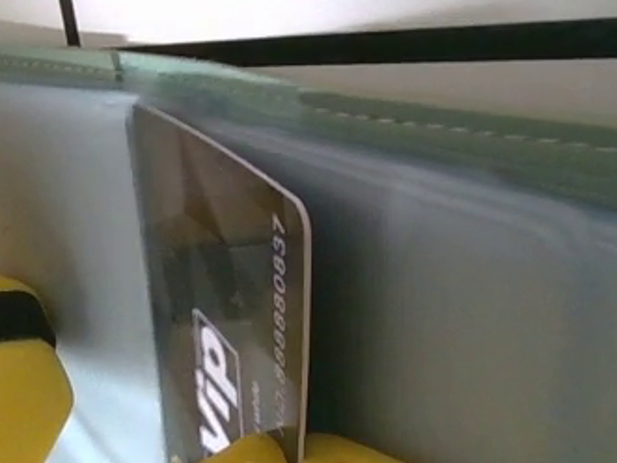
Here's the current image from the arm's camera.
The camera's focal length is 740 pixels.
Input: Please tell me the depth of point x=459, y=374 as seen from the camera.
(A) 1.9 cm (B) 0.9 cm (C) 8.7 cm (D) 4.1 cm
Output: C
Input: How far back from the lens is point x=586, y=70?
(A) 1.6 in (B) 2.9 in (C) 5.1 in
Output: B
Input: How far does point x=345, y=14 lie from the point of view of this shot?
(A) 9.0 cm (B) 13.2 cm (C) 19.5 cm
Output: A
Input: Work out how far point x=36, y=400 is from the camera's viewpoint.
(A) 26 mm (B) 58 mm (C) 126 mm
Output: C
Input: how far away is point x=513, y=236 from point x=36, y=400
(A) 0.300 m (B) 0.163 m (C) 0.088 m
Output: C
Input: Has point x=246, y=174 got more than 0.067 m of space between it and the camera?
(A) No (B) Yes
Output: B
